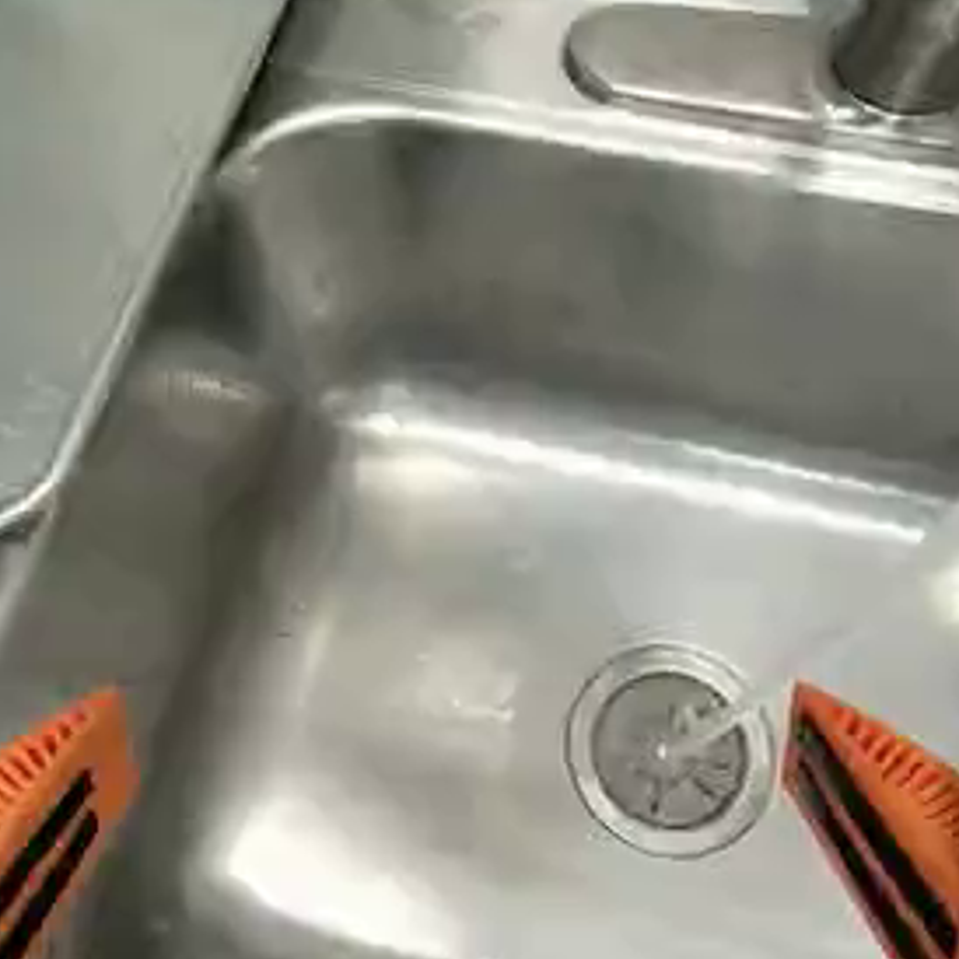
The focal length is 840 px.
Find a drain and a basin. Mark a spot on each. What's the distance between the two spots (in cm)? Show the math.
Drain: at (687, 806), depth ≈ 45.7 cm
Basin: at (526, 404), depth ≈ 49.3 cm
Gap in the image plane ≈ 24.1 cm
Depth gap = 49.3 - 45.7 = 3.6 cm
Distance = √(gap in the image plane² + depth gap²) = √(24.1² + 3.6²) = 24.4 cm
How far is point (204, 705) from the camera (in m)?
0.441
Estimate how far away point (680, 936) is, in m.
0.436
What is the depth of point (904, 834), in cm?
13.3
